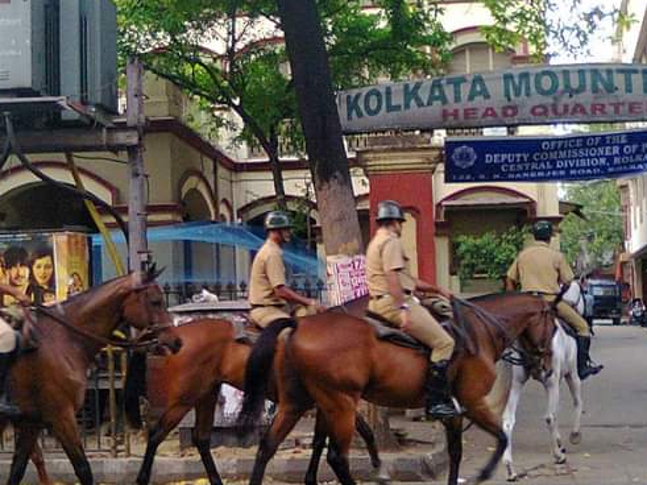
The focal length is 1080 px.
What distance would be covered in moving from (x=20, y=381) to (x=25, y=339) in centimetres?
35

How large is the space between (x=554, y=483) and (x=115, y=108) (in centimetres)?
763

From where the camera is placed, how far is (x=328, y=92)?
1235 centimetres

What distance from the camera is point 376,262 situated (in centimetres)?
896

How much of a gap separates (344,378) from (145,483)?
7.80 ft

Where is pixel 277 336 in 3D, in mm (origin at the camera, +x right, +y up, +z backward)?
(-382, -780, -8954)

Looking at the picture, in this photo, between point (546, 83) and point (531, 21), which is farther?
point (531, 21)

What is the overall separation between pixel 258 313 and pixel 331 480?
2.18 metres

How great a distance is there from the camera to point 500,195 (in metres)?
28.2

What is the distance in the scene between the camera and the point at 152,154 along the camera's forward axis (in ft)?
71.5

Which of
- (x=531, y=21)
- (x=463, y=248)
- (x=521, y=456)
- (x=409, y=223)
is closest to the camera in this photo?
(x=521, y=456)

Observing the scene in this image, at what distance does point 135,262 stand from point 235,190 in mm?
15138

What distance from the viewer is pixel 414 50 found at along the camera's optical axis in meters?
20.8

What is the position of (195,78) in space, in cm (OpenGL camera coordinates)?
(-254, 325, -2154)

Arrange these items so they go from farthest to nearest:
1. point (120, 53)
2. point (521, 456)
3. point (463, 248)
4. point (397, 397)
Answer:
1. point (463, 248)
2. point (120, 53)
3. point (521, 456)
4. point (397, 397)

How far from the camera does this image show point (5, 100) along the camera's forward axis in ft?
42.6

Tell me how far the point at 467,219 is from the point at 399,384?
66.6ft

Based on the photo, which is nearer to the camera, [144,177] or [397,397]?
[397,397]

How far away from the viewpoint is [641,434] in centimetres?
1369

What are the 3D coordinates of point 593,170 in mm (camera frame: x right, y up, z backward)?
(3635, 963, -14835)

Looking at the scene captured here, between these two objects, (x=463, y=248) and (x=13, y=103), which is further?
(x=463, y=248)

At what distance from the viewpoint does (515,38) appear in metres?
18.0

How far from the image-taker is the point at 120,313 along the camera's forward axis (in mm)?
9010
